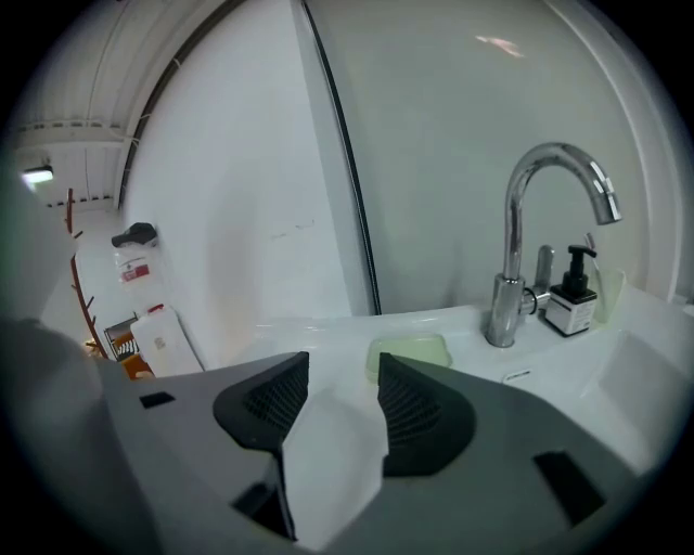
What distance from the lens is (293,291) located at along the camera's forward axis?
0.347 metres

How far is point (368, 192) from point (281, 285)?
1.011 ft

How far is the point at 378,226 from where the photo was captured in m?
0.397

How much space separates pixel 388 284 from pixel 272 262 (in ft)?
0.961

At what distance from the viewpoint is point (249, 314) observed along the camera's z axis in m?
0.417

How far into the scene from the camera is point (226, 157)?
32.2 centimetres

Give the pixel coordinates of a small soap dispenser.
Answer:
[570, 292]

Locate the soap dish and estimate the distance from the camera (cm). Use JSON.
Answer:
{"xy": [409, 351], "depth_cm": 23.4}

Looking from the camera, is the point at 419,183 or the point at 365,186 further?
the point at 365,186

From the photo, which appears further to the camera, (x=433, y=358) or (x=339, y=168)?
(x=339, y=168)

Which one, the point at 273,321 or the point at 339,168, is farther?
the point at 273,321

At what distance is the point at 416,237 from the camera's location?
0.378 m

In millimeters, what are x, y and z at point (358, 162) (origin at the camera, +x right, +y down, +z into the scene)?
(28, -288, 369)

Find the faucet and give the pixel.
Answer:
[514, 233]

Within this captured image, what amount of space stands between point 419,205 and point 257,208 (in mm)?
375

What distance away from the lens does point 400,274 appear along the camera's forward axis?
0.411m

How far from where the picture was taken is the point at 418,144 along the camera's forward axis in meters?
0.319

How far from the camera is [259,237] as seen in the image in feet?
1.122

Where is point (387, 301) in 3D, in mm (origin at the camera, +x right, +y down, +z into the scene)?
(110, 75, 439)

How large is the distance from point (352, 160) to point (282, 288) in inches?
14.48
